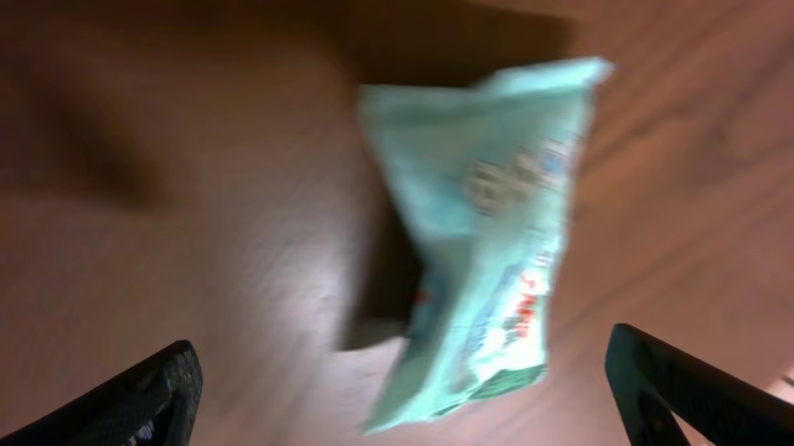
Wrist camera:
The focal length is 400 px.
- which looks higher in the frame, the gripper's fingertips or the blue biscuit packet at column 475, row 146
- the blue biscuit packet at column 475, row 146
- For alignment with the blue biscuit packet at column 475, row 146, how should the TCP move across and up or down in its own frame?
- 2.7 centimetres to the right, 3.9 centimetres up
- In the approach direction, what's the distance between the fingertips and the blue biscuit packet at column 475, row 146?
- 5.8 centimetres
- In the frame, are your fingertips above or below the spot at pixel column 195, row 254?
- below
